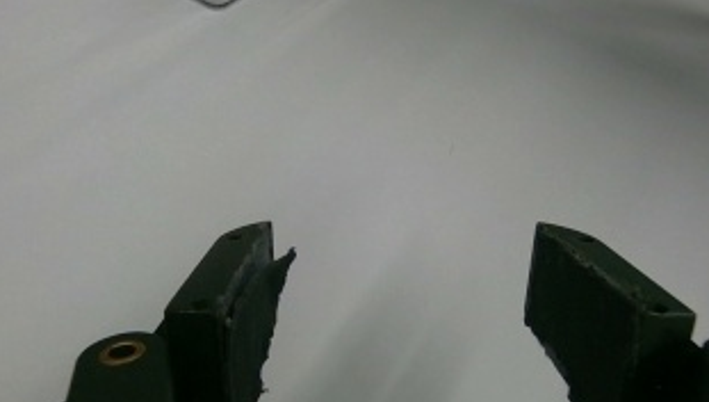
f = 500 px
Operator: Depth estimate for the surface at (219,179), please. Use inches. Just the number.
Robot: 8.6
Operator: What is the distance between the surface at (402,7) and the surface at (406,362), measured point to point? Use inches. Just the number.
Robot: 8.8
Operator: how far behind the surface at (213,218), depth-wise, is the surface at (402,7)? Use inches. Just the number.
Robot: 4.2
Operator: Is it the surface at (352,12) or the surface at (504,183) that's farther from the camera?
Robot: surface at (352,12)
